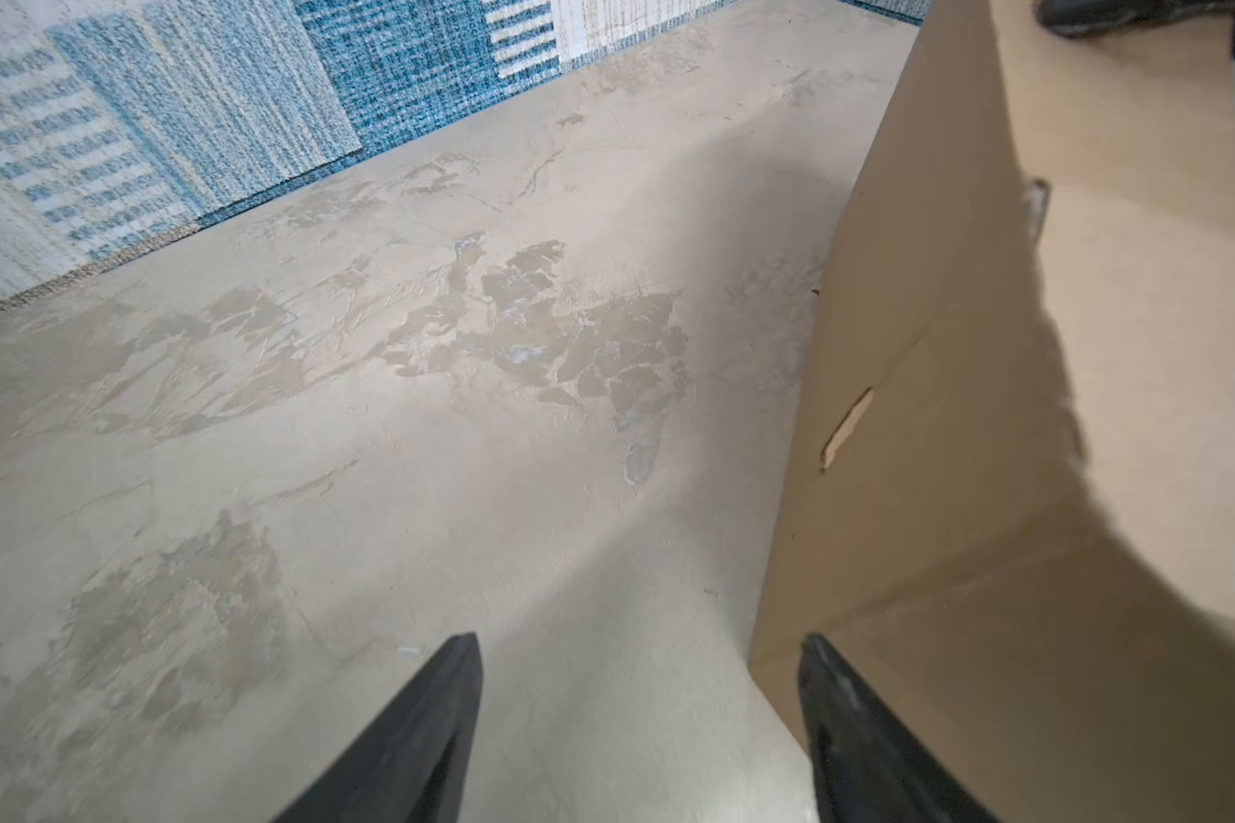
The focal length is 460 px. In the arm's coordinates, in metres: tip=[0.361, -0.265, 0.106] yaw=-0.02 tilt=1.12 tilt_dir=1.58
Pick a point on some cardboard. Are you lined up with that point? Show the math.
Cardboard: at (1060, 409)
Going straight down, the gripper lands at: (640, 710)
Offset right in the image ≈ 0.055 m
Offset up in the image ≈ 0.016 m
Image right, in the arm's axes = (cos(yaw), sin(yaw)) = (cos(-0.02), sin(-0.02)) = (1.000, -0.020)
Image up, in the arm's axes = (-sin(yaw), cos(yaw)) = (0.020, 1.000)
Move = offset right · image right + offset up · image up = 0.055 · (1.000, -0.020) + 0.016 · (0.020, 1.000) = (0.055, 0.015) m
New position = tip + move = (0.361, -0.265) + (0.055, 0.015) = (0.416, -0.250) m
Length of the move = √(0.055² + 0.015²) = 0.057 m
Lined up (within 0.02 m)? 0.057 ≥ 0.02, so no
